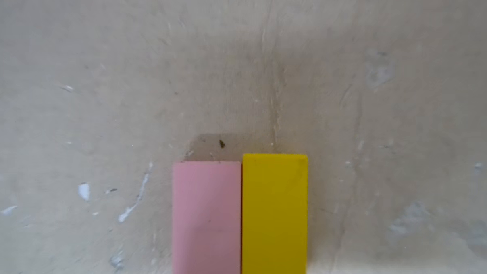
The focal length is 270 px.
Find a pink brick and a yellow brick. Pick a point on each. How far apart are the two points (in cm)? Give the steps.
Pink brick: pixel (207, 235), depth ≈ 11.7 cm
Yellow brick: pixel (274, 225), depth ≈ 11.8 cm
Gap in the image plane ≈ 2.9 cm
Depth gap = 11.8 − 11.7 = 0.1 cm
Straight-line distance = √(gap in the image plane² + depth gap²) = √(2.9² + 0.1²) = 2.9 cm
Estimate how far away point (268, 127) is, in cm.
13.3
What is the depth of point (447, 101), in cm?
13.4
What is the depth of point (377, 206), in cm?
13.3
